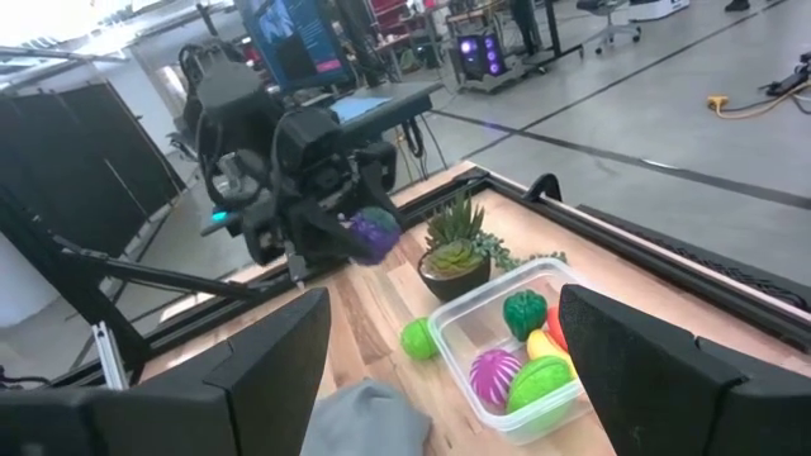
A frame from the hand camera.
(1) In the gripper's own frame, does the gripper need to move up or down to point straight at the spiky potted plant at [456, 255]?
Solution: down
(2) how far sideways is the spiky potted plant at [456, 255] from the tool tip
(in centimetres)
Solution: 5.3 centimetres to the right
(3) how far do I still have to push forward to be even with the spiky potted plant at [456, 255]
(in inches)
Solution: ~15.6 inches
